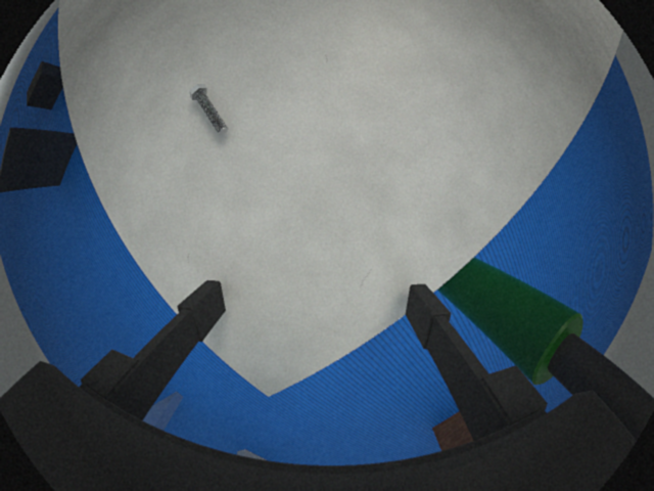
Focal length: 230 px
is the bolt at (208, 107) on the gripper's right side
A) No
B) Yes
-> A
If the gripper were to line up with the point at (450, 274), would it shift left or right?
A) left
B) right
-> B
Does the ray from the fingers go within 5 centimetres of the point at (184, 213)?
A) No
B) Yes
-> A
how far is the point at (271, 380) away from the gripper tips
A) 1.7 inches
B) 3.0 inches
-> B
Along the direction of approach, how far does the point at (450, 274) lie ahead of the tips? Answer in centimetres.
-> 1.1 centimetres
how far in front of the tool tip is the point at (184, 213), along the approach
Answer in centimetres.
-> 0.8 centimetres
